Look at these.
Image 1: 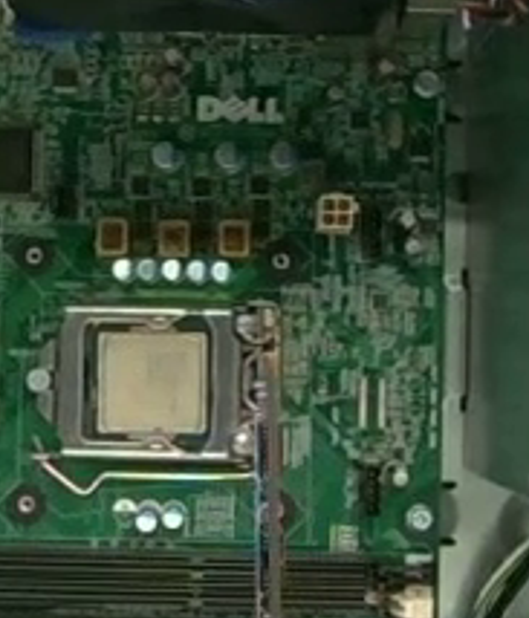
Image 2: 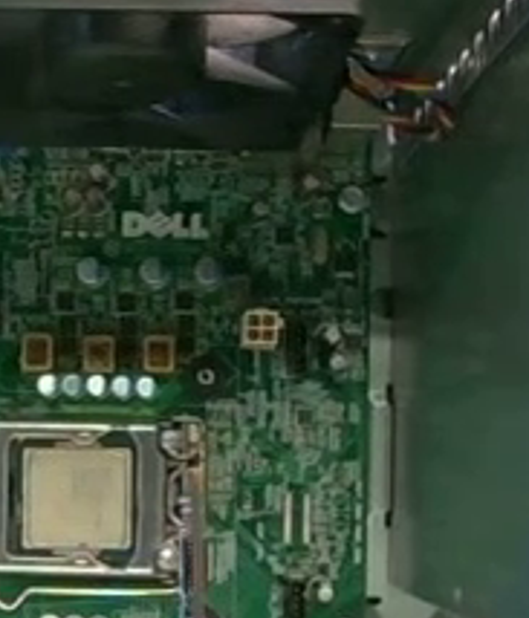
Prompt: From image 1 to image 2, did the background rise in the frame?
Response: no

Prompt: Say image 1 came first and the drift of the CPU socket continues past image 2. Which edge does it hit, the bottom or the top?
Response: the bottom

